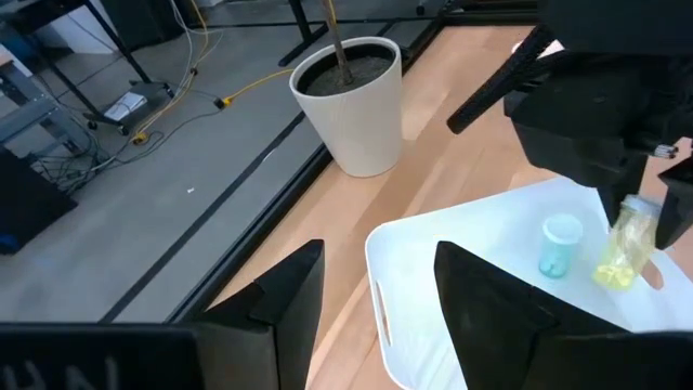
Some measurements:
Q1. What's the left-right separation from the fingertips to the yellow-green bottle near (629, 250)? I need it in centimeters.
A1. Right by 18.1 centimeters.

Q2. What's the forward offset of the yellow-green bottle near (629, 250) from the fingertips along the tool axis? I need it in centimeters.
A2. Roughly 11.5 centimeters.

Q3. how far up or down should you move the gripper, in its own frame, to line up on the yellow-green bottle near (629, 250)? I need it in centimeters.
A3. Down by 5.9 centimeters.

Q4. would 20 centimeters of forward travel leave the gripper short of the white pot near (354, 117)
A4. Yes.

